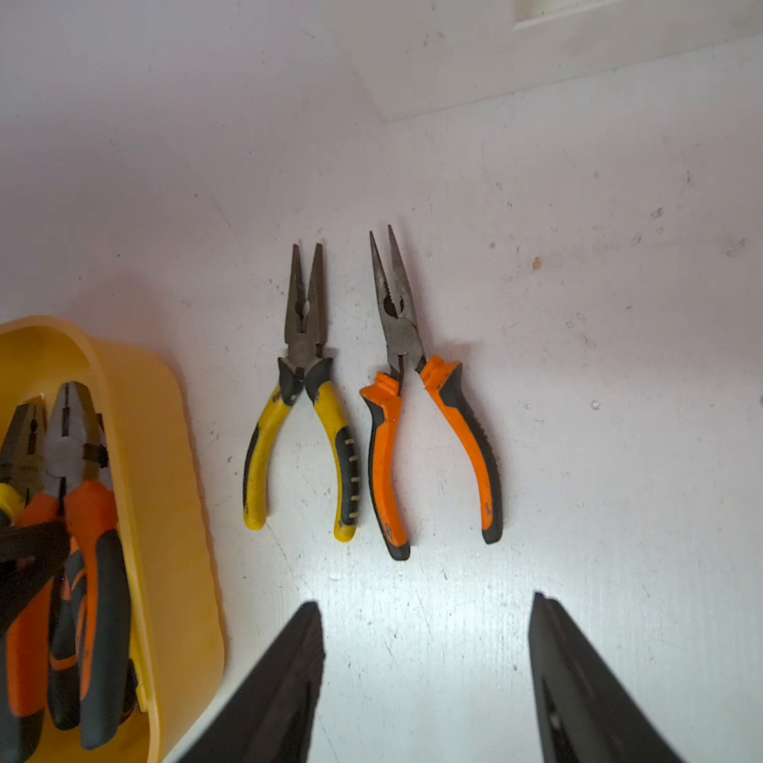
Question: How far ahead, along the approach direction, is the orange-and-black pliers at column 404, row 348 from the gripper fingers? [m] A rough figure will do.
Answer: About 0.15 meters

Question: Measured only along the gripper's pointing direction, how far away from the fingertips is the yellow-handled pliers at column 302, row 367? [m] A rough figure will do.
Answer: About 0.16 meters

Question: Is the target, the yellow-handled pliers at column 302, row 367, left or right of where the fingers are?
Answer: Left

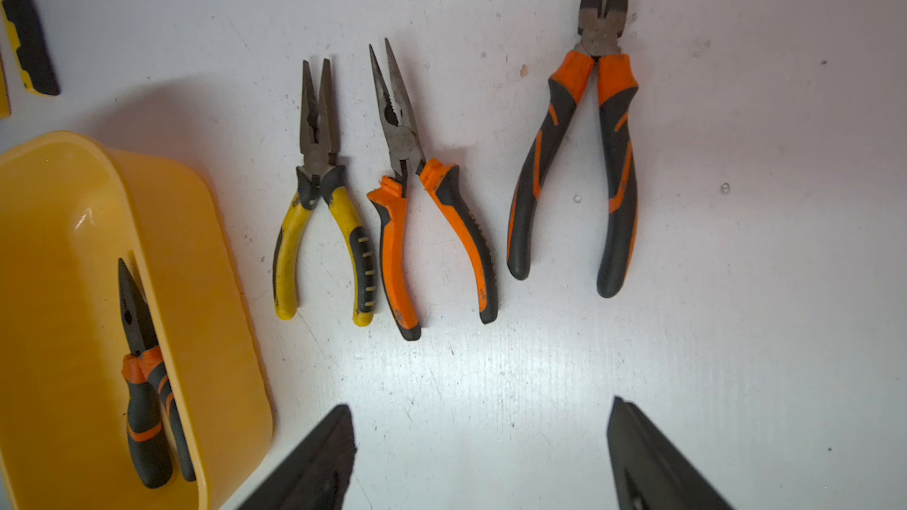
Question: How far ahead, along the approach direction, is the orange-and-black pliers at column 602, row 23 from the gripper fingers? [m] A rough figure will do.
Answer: About 0.15 meters

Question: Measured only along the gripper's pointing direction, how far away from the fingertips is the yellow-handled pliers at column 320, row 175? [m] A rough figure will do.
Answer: About 0.16 meters

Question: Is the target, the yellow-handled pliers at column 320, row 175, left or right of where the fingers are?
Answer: Left

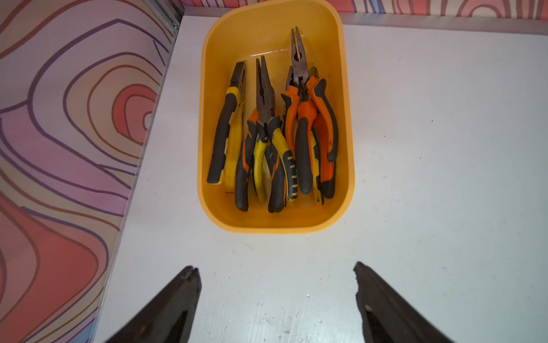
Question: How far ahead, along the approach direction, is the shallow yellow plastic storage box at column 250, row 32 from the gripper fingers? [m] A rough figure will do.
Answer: About 0.25 meters

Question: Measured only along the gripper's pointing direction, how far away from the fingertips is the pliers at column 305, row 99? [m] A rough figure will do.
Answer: About 0.18 meters

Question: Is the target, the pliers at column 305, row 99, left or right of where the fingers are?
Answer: Right

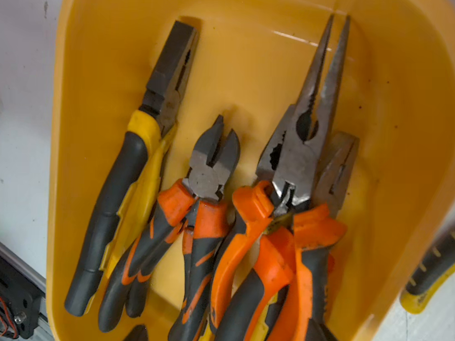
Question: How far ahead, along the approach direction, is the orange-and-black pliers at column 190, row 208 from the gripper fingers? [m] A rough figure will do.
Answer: About 0.09 meters

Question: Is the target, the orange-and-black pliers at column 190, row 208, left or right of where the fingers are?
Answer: Left

